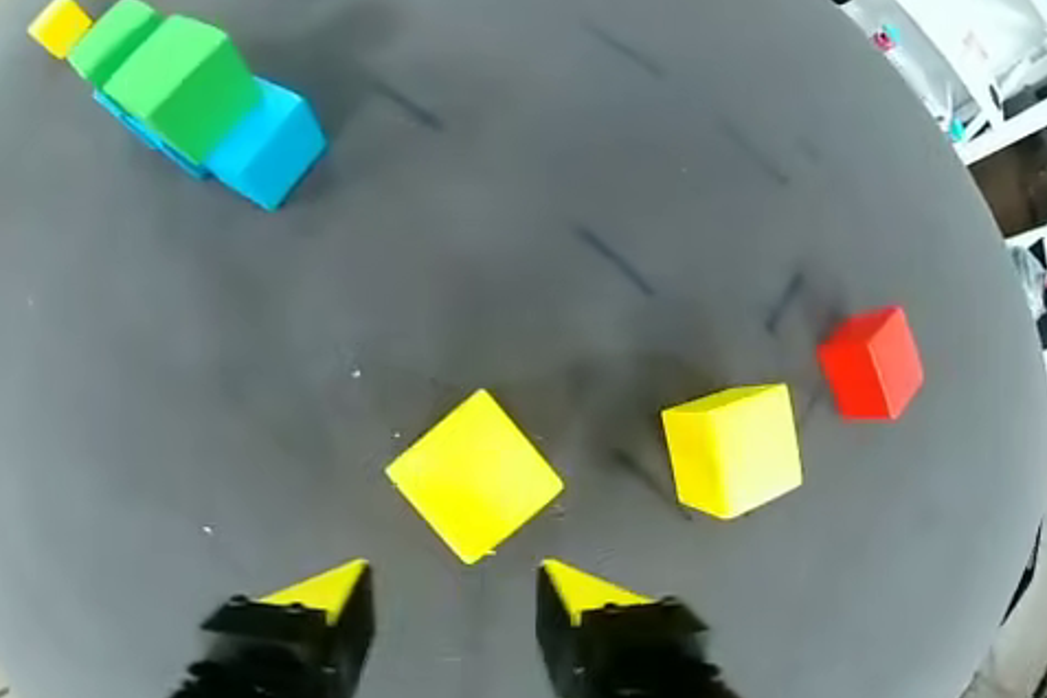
<question>What gripper opening do I need for the yellow cube at x=473, y=475?</question>
<answer>2.9 cm.</answer>
<question>the depth at the yellow cube at x=473, y=475?</question>
<answer>10.4 cm.</answer>
<question>Report the depth value at the green cube at x=185, y=84.</question>
<answer>7.8 cm.</answer>
<question>I want to know how far the yellow cube at x=473, y=475 is from the red cube at x=868, y=358.</question>
<answer>13.5 cm.</answer>
